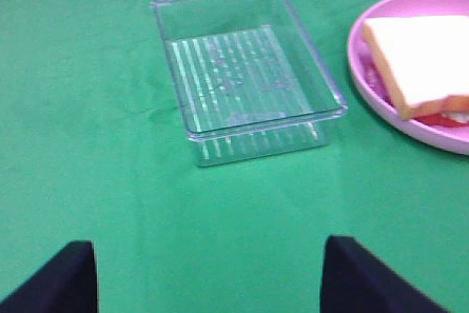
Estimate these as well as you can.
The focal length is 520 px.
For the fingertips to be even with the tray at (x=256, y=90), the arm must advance 38.2 cm.
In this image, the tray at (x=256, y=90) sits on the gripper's right.
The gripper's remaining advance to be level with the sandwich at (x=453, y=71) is 33.5 cm.
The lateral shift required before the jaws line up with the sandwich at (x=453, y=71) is 21.6 cm to the right.
